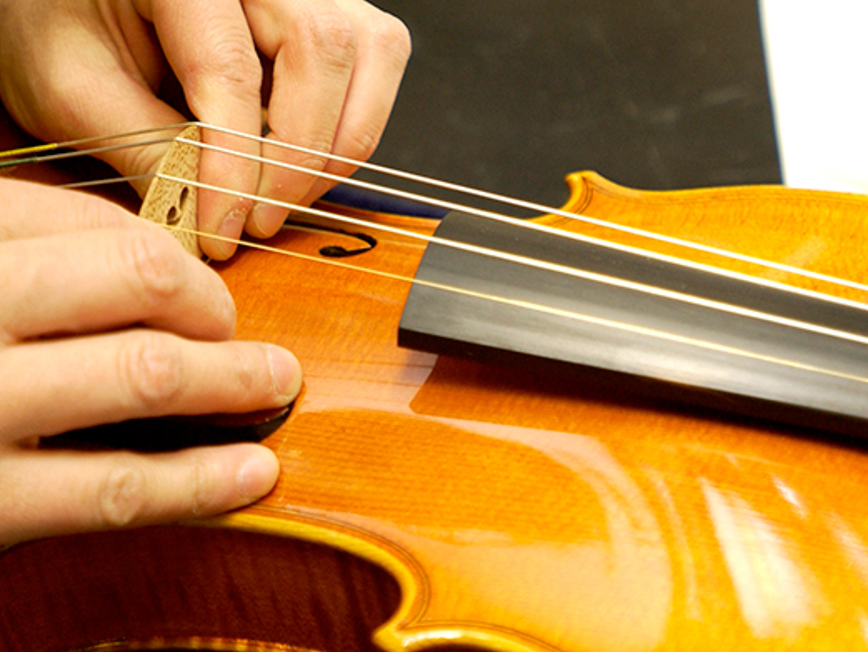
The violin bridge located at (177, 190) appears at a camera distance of 36.9 cm.
